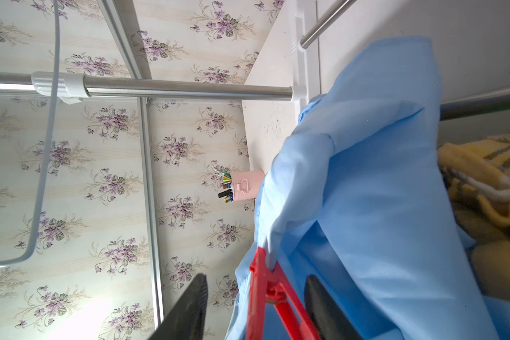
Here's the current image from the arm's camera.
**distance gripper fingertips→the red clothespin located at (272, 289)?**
0.9 centimetres in a straight line.

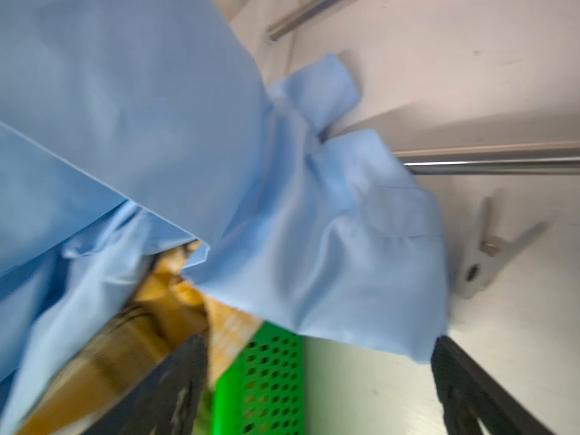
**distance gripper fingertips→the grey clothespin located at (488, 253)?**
11.6 centimetres in a straight line.

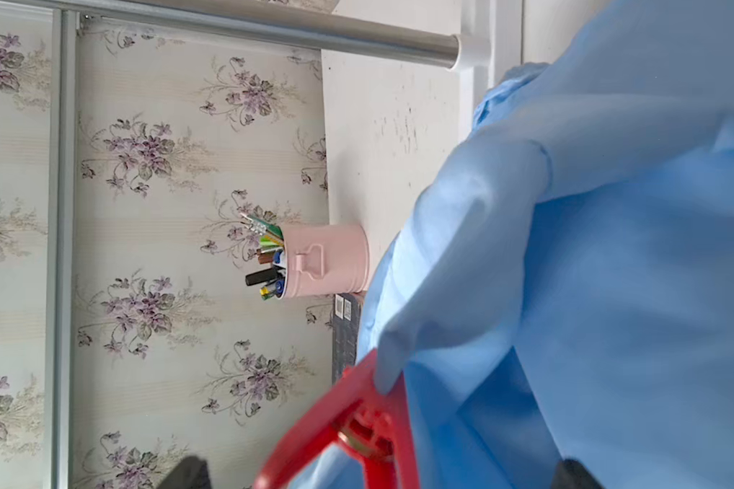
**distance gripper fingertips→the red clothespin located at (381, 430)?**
1.0 centimetres in a straight line.

